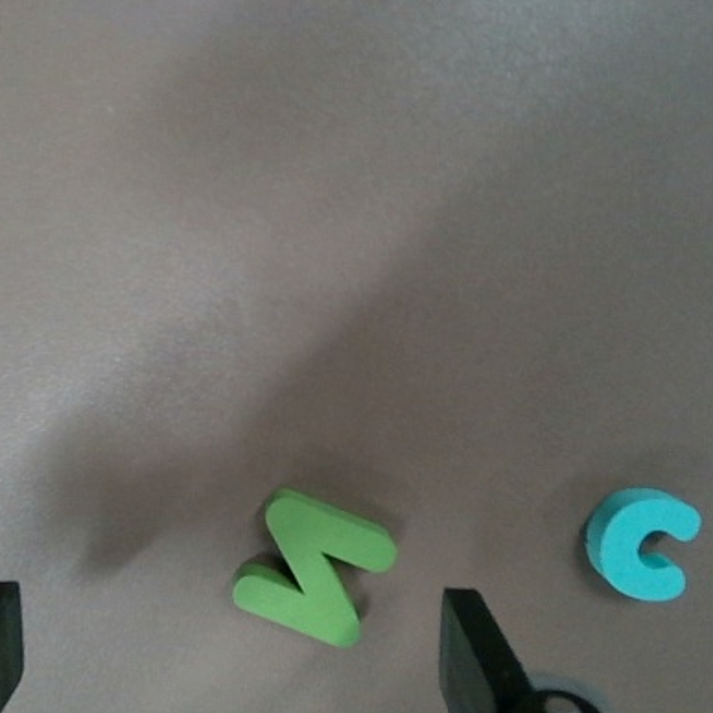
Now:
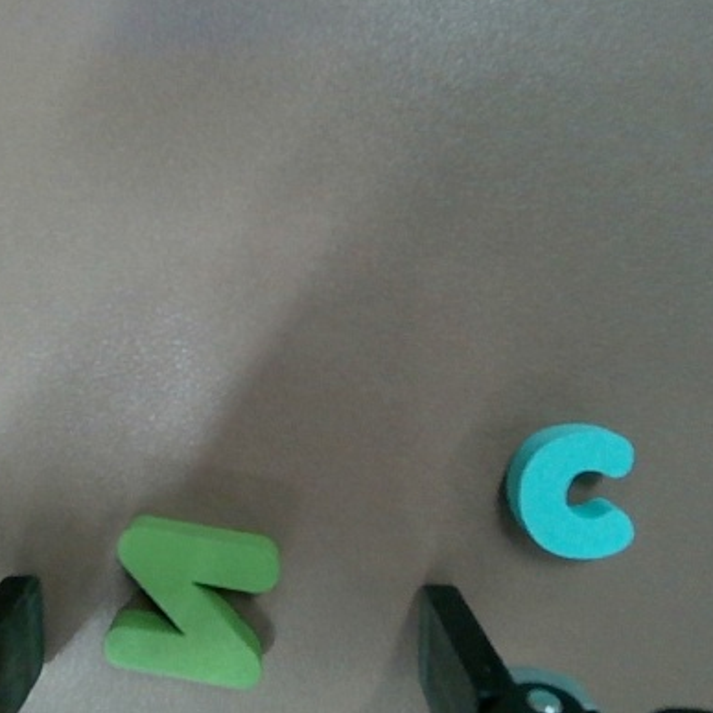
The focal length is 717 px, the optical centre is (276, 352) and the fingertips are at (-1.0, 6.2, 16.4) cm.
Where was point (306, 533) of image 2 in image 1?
[416, 531]
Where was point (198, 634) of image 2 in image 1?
[314, 595]
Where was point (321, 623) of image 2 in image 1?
[416, 606]
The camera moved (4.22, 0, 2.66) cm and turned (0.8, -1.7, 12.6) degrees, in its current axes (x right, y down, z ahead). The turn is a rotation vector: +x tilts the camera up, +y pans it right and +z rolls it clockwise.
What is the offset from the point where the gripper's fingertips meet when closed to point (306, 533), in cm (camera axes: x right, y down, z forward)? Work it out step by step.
In image 1: (416, 531)
Lens distortion: small
With the camera's turn undone = (416, 531) rotated by (-0.8, 1.7, -12.6) degrees = (476, 505)
Disparity in x = 476 - 306 = 170 px
Pixels from centre = 476 - 276 = 200 px
Depth = (focal length * move right - pixels from centre * move ahead) / disparity = (717 * 4.22 - 200 * 2.66) / 170 = (3025.74 - 532) / 170 = 2493.74 / 170 = 14.7 cm
Right of the camera = (x - centre x) * depth / focal length = (306 - 276) * 14.7 / 717 = 0.6 cm
Down from the camera = (y - centre y) * depth / focal length = (533 - 352) * 14.7 / 717 = 3.7 cm
Offset = (right, down, depth) - fingertips = (0.6, 3.7, 14.7) - (-1.0, 6.2, 16.4) = (1.6, -2.5, -1.7) cm
Between the fingers? no
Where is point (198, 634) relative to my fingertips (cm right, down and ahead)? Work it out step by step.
In image 1: (314, 595)
Lens distortion: small
With the camera's turn undone = (314, 595) rotated by (-0.8, 1.7, -12.6) degrees = (389, 590)
Disparity in x = 389 - 198 = 191 px
Pixels from centre = 389 - 276 = 113 px
Depth = (focal length * move right - pixels from centre * move ahead) / disparity = (717 * 4.22 - 113 * 2.66) / 191 = (3025.74 - 300.58) / 191 = 2725.16 / 191 = 14.3 cm
Right of the camera = (x - centre x) * depth / focal length = (198 - 276) * 14.3 / 717 = -1.6 cm
Down from the camera = (y - centre y) * depth / focal length = (634 - 352) * 14.3 / 717 = 5.6 cm
Offset = (right, down, depth) - fingertips = (-1.6, 5.6, 14.3) - (-1.0, 6.2, 16.4) = (-0.6, -0.6, -2.1) cm
Between the fingers? yes
